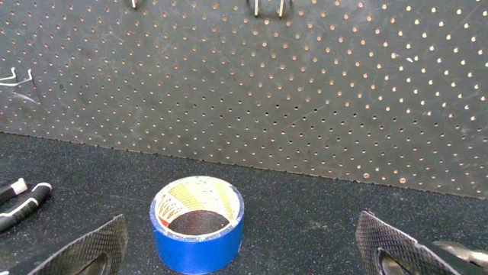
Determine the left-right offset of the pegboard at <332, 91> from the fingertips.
4in to the right.
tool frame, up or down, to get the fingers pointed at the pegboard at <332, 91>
Down.
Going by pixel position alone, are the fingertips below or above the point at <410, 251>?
Above.
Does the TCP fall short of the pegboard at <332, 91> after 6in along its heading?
Yes.
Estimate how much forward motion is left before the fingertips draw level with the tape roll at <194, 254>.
3in.
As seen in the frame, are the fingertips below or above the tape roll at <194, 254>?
Above.
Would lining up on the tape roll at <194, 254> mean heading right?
No.
